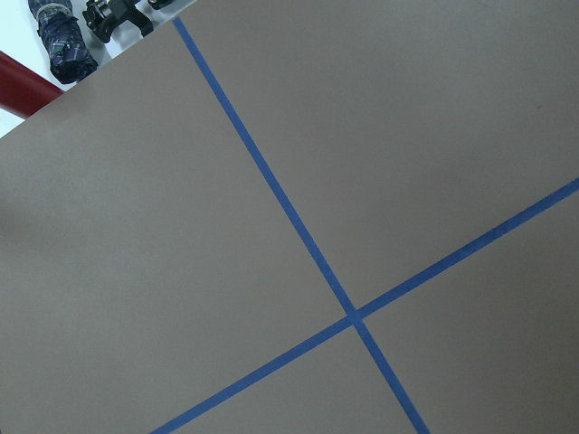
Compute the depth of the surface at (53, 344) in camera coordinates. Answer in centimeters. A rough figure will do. 46 cm
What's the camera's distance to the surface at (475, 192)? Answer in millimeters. 405 mm
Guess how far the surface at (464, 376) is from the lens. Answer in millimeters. 383 mm
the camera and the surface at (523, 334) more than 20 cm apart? yes
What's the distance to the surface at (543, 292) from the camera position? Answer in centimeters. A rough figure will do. 38 cm
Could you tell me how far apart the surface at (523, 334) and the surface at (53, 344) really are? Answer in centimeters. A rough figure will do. 48 cm
